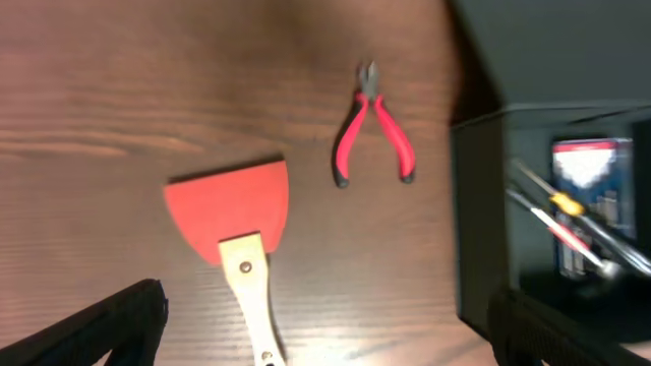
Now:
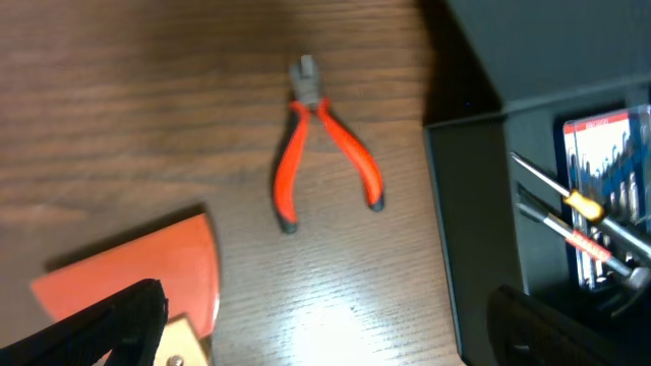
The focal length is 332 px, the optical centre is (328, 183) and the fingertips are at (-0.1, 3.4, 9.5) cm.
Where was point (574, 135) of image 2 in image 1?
[565, 153]
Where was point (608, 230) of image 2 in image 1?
[584, 224]
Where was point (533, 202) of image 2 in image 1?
[524, 194]
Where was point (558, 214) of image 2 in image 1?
[545, 208]
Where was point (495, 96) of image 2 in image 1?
[500, 97]
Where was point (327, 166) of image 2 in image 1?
[374, 145]
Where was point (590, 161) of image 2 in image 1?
[573, 174]
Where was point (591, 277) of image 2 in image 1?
[571, 265]
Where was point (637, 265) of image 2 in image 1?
[609, 259]
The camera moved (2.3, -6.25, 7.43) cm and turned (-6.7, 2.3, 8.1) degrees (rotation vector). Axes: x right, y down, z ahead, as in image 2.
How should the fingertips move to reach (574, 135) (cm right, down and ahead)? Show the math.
In image 1: (565, 153)
Lens distortion: small
With the camera's turn undone = (565, 153) rotated by (6.7, -2.3, -8.1) degrees = (541, 82)
Disparity in y = 82 − 135 = -53 px
Pixels from centre = 82 − 183 = -101 px
Depth = (focal length × move down − pixels from centre × move ahead) ÷ disparity = (332 × (-6.25) − (-101) × 7.43) ÷ (-53) = (-2075 − (-750.43)) ÷ (-53) = -1324.57 ÷ (-53) = 25.0 cm
Right of the camera ≈ 18.8 cm
Down from the camera ≈ -3.7 cm
From the fingertips = (right, down, depth) − fingertips = (18.8, -3.7, 25.0) − (-0.1, 3.4, 9.5) = (18.9, -7.1, 15.5) cm
If I closed now, would that point be between the fingertips? no
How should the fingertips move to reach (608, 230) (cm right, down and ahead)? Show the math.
In image 1: (584, 224)
Lens distortion: small
With the camera's turn undone = (584, 224) rotated by (6.7, -2.3, -8.1) degrees = (564, 150)
Disparity in y = 150 − 230 = -80 px
Pixels from centre = 150 − 183 = -33 px
Depth = (focal length × move down − pixels from centre × move ahead) ÷ disparity = (332 × (-6.25) − (-33) × 7.43) ÷ (-80) = (-2075 − (-245.19)) ÷ (-80) = -1829.81 ÷ (-80) = 22.9 cm
Right of the camera ≈ 19.6 cm
Down from the camera ≈ 3.3 cm
From the fingertips = (right, down, depth) − fingertips = (19.6, 3.3, 22.9) − (-0.1, 3.4, 9.5) = (19.7, -0.1, 13.4) cm
If I closed now, would that point be between the fingertips? no
